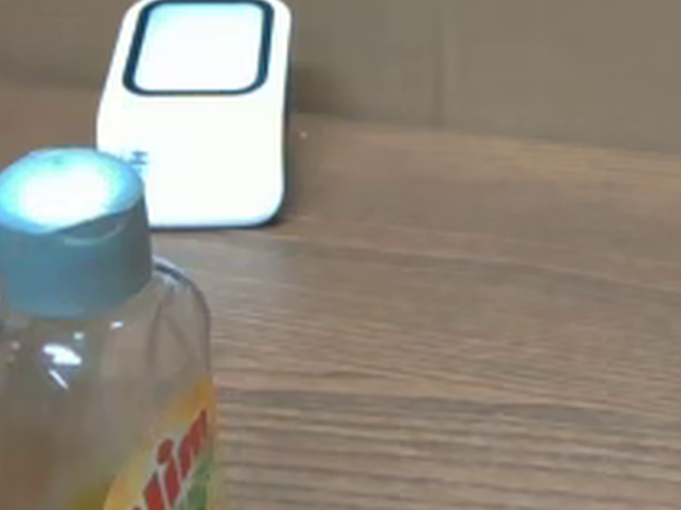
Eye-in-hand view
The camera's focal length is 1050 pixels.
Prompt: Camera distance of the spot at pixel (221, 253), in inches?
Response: 20.5

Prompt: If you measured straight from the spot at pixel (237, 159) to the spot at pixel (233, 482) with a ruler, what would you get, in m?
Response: 0.189

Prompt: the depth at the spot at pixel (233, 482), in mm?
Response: 381

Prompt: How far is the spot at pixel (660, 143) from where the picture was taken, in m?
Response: 0.606

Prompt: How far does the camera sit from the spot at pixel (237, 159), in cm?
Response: 52.2

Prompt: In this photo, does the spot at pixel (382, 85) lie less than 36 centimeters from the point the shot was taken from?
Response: No

